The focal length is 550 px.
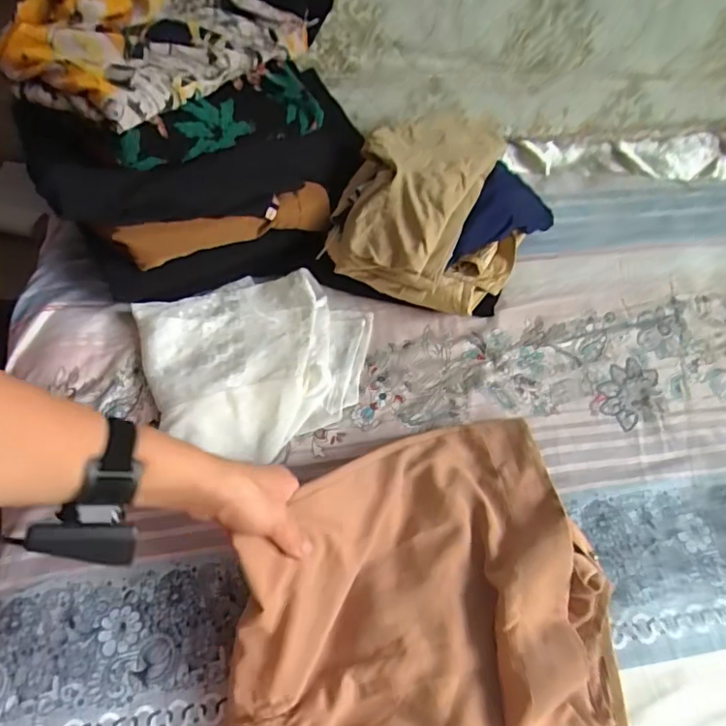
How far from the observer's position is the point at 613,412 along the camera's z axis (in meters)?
0.629

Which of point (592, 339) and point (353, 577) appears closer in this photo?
point (353, 577)

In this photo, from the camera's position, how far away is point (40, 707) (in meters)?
0.473

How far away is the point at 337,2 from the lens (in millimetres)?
683

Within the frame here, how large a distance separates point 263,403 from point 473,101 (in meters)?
0.545

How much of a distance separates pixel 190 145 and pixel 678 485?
2.105 feet

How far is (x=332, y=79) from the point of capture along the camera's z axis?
77.5 centimetres

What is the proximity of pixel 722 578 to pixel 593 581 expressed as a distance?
149 mm

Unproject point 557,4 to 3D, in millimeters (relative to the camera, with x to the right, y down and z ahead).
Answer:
(253, -468, 711)

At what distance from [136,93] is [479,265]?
1.373 ft

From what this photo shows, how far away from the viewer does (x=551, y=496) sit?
545mm

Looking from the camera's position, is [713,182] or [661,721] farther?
[713,182]

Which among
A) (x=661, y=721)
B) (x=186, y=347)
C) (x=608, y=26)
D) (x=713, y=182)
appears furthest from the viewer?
(x=713, y=182)

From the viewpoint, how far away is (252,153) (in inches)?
25.26

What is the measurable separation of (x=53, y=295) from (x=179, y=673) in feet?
1.548

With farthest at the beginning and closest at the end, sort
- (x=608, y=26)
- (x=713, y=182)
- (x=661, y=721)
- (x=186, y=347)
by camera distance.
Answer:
(x=713, y=182), (x=608, y=26), (x=186, y=347), (x=661, y=721)

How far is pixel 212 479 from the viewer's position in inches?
15.69

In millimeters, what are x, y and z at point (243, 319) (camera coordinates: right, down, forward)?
(-149, -54, 678)

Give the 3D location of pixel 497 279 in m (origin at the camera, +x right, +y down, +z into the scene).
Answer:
(0.168, -0.105, 0.683)

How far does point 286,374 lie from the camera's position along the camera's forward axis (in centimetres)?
63.3

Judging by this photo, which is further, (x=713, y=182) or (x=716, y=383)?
(x=713, y=182)

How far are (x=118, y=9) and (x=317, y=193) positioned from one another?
0.980 feet

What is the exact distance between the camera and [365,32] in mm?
719
